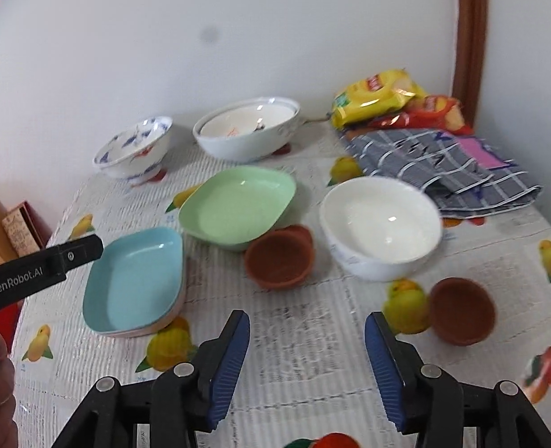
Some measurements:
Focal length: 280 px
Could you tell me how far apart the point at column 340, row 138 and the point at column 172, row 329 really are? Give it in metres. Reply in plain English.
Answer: roughly 0.427 m
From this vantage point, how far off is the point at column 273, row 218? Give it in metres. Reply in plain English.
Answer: That's 0.356 m.
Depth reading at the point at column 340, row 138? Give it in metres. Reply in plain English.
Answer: Looks like 0.497 m.
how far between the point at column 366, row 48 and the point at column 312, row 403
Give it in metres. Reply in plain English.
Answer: 0.644 m
